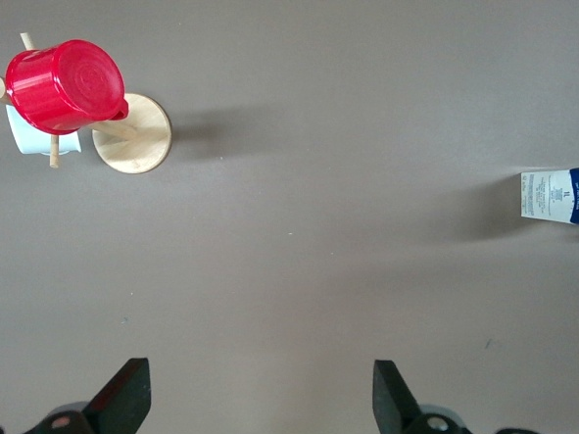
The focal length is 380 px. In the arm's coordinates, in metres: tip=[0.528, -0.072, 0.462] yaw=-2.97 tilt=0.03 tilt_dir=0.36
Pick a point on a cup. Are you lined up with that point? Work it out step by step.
Cup: at (65, 87)
Where the gripper would land: (287, 250)
Gap right in the picture ~ -0.173 m
Gap up in the picture ~ 0.175 m
Picture right, in the arm's axes = (cos(yaw), sin(yaw)) = (cos(-2.97), sin(-2.97)) = (-0.985, -0.171)
Picture up, in the arm's axes = (-sin(yaw), cos(yaw)) = (0.171, -0.985)
Move = gap right * picture right + gap up * picture up = -0.173 * (-0.985, -0.171) + 0.175 * (0.171, -0.985) = (0.200, -0.143) m
Target = tip + move = (0.528, -0.072) + (0.200, -0.143) = (0.728, -0.215) m
Length of the move = sqrt(0.200**2 + (-0.143)**2) = 0.246 m
Lined up (within 0.02 m)? 0.246 >= 0.02, so no
